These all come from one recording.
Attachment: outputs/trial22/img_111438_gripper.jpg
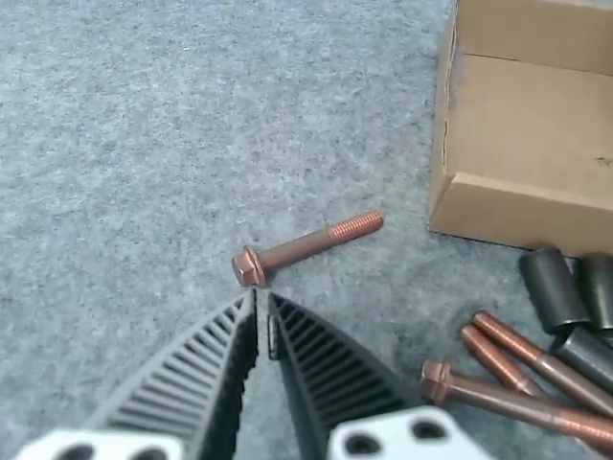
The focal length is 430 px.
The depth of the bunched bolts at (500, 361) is 167 mm.
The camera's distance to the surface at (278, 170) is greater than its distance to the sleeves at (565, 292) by 44 mm.
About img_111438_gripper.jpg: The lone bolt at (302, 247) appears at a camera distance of 192 mm.
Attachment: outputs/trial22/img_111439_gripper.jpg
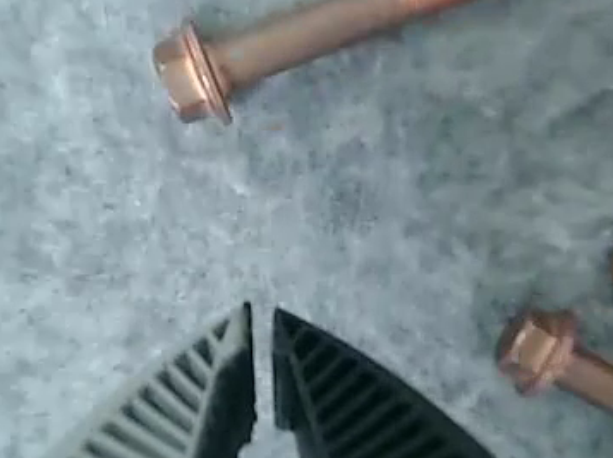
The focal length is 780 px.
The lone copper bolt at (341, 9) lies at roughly 139 mm from the camera.
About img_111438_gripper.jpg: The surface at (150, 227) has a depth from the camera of 200 mm.
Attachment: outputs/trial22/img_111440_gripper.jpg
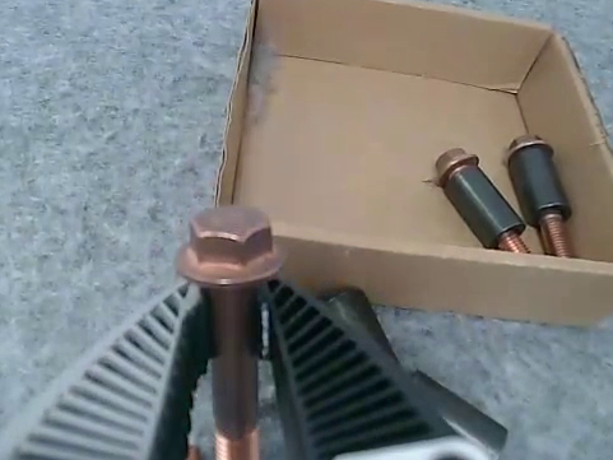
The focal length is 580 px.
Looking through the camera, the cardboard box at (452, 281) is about 224 mm away.
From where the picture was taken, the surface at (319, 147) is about 298 mm away.
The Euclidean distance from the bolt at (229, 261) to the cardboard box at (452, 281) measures 129 mm.
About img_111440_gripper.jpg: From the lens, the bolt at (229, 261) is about 116 mm away.
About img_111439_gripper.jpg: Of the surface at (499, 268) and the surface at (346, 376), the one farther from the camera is the surface at (499, 268).
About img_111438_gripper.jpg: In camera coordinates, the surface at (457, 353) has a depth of 178 mm.
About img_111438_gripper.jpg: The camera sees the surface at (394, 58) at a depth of 270 mm.
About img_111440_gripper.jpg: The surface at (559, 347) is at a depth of 243 mm.
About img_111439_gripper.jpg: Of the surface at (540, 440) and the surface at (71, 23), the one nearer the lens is the surface at (71, 23).
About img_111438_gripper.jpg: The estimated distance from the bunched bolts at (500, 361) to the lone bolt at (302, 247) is 90 mm.
